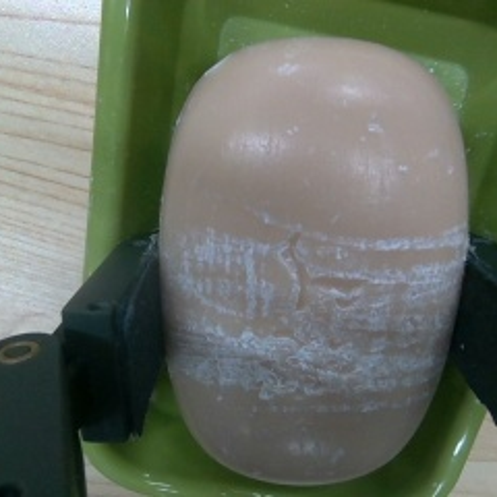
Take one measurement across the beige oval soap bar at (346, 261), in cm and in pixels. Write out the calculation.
True size: about 5.4 cm
Opposite edges: (162, 261), (464, 261)
Size in pixels = 464 - 162 = 302 px
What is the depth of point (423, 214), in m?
0.07
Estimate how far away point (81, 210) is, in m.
0.12
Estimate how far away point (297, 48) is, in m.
0.07
